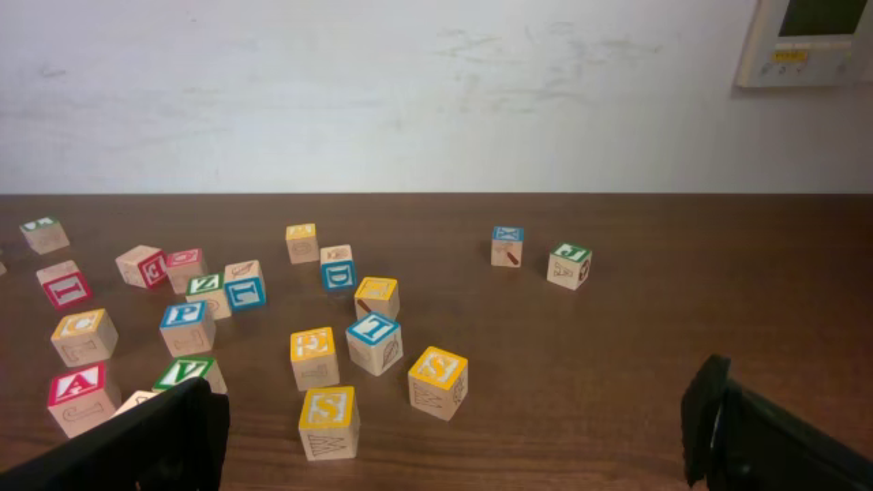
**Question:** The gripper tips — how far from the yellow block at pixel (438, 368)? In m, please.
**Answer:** 0.204

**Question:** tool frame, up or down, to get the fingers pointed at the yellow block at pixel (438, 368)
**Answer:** down

